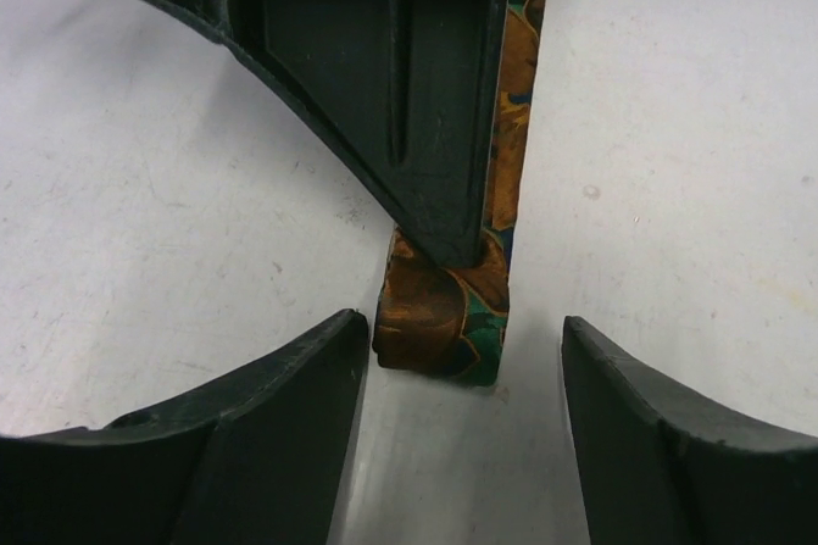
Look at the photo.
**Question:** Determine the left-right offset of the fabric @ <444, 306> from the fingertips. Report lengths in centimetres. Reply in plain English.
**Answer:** 0.4 cm to the left, more or less.

